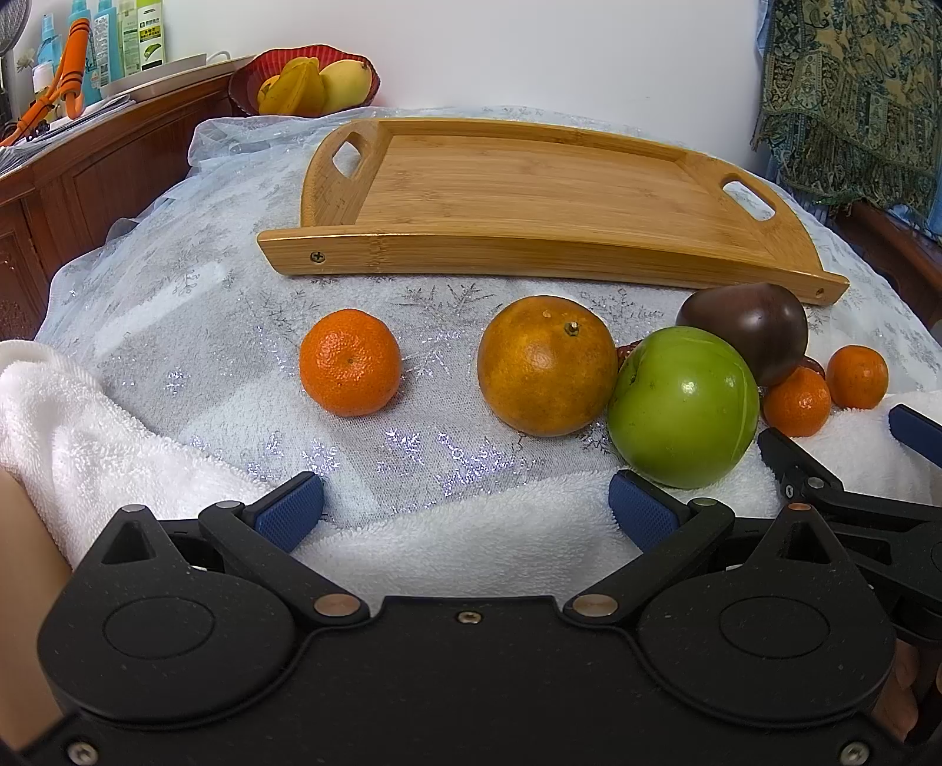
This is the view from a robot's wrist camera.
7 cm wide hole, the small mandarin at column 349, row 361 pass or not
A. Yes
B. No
A.
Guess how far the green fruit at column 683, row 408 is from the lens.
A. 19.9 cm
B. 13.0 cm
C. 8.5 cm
B.
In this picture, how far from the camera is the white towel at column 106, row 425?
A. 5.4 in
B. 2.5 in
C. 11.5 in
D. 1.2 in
A.
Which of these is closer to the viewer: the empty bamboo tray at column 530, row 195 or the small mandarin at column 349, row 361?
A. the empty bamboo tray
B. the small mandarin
B.
